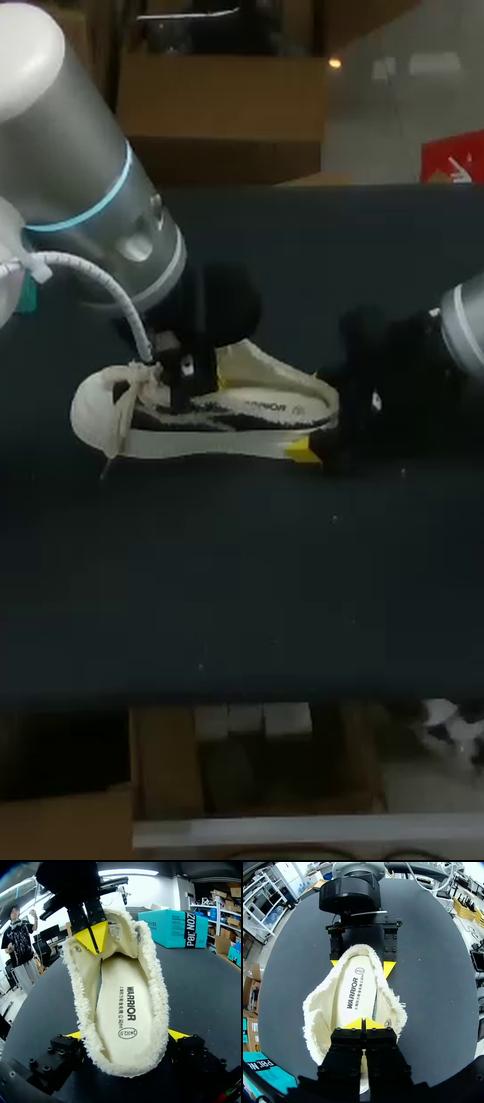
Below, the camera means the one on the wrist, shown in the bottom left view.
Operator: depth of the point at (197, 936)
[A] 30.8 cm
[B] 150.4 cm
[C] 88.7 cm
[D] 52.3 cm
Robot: A
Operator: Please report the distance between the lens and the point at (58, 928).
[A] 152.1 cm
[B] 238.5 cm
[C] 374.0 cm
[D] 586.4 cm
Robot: B
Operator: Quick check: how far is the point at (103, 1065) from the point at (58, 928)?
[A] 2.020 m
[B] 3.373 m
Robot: B
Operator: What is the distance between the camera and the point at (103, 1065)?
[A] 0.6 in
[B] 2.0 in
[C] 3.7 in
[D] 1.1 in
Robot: B
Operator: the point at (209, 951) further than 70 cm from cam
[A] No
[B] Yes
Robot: A
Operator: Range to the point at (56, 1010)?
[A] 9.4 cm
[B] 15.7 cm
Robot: B
